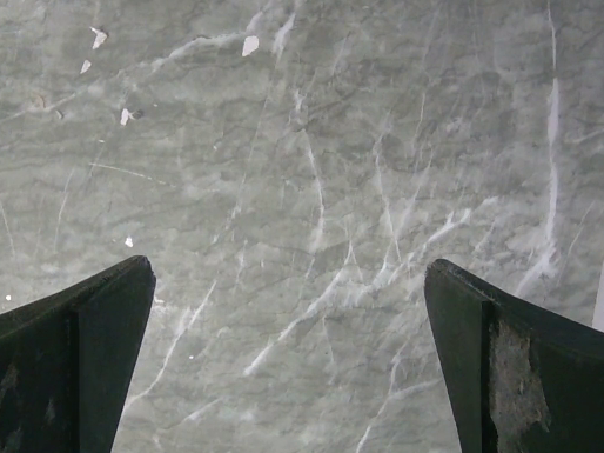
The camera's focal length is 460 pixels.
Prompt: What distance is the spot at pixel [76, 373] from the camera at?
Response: It's about 9.9 centimeters away.

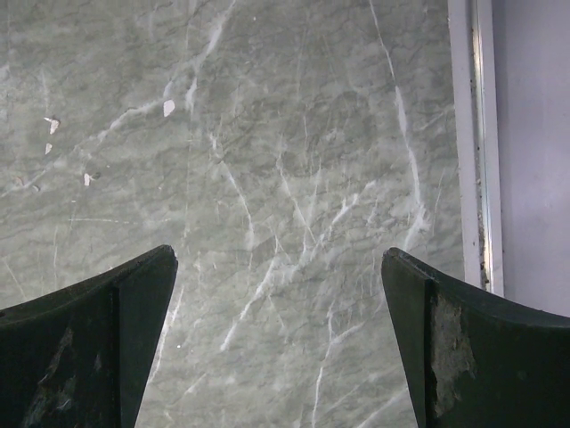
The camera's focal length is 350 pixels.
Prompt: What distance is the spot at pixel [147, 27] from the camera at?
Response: It's about 22.5 centimeters away.

